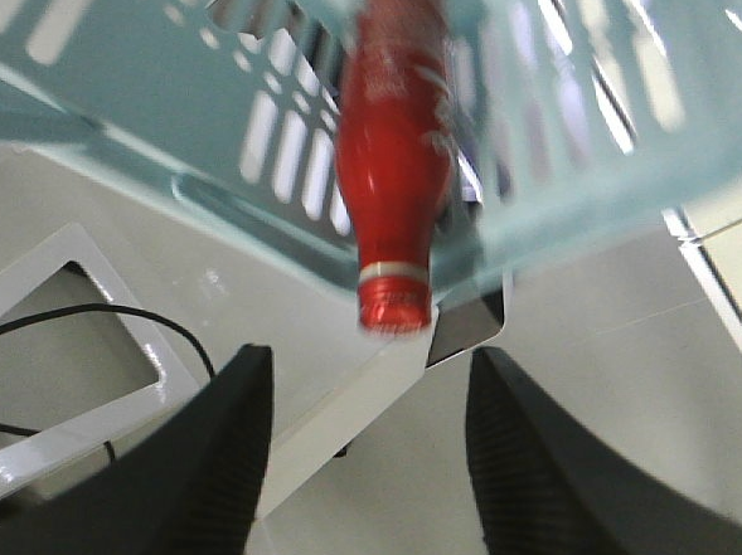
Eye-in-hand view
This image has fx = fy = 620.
Using the gripper's own axes, the move from the fingertips to the basket is 8.7 cm to the left, 3.4 cm up and 16.2 cm forward.
Using the gripper's own axes, the move from the fingertips to the coke is 0.9 cm to the right, 0.8 cm up and 14.2 cm forward.
